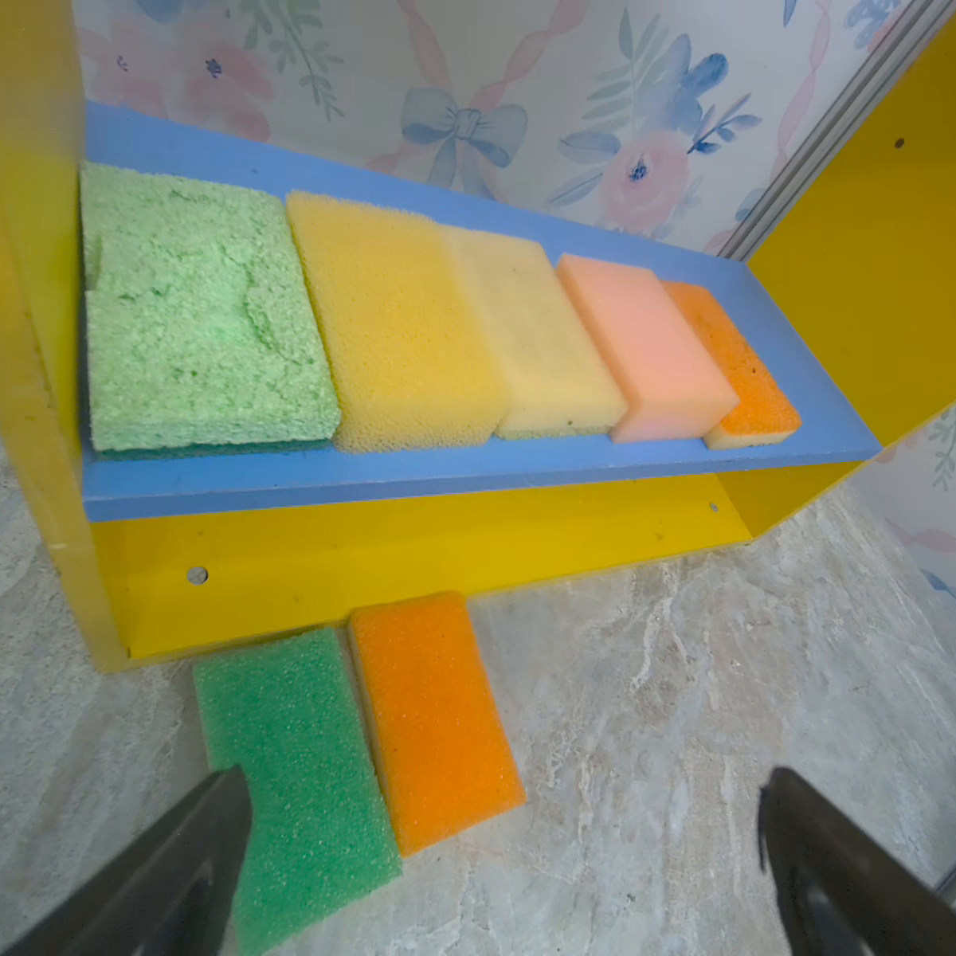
Determine the lateral and vertical displacement of the end effector required to align it with the green sponge at 205,350 in the end effector's frame. Use centimeters. 9.5 centimetres left and 4.8 centimetres up to line up with the green sponge at 205,350.
Compute the distance along the gripper's forward axis from the finger tips to the orange sponge at 762,423. Use centimeters. About 22.9 centimetres along the axis.
Tool tip moves 20 centimetres along its heading. Still short of the green sponge at 205,350 afterwards? (yes/no) No
Is the gripper currently to the right of the orange sponge at 762,423, so that it must move left? (yes/no) No
Can you confirm the jaws are lined up with the yellow sponge at 566,396 to within 2.3 centimetres? (yes/no) No
From the tips of the fingers, how far forward along the approach axis is the yellow sponge at 566,396 in centimeters? Close to 17.2 centimetres.
